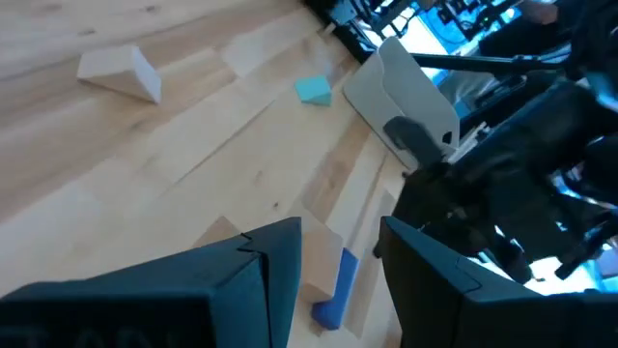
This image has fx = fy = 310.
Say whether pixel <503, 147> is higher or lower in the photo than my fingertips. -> higher
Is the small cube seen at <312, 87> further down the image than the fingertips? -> no
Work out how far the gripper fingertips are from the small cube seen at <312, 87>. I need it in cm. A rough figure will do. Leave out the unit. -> 34
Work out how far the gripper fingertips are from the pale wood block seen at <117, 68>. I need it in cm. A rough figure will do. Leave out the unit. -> 22
